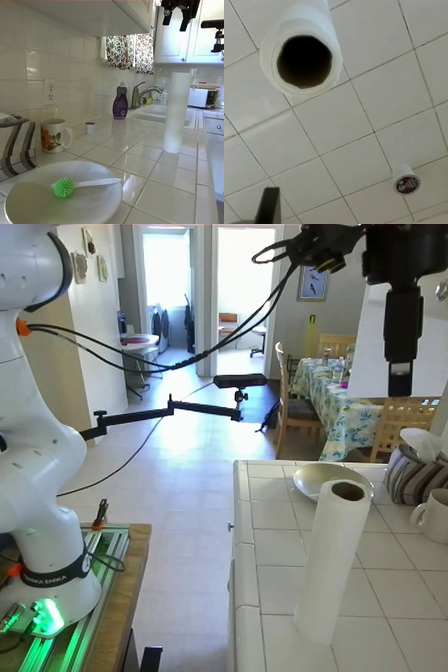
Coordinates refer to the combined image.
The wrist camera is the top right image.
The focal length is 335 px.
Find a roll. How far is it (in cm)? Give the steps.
Location: (307, 25)
Edges: (261, 44), (339, 44)
Size in the image = 339 − 261 = 78 px
Physical size ≈ 6.1 cm
Depth = focal length × physical size / size in the image = 335 × 6.1 / 78 = 26.2 cm
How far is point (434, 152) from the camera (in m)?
0.650
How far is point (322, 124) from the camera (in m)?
0.609
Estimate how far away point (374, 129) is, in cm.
61.8
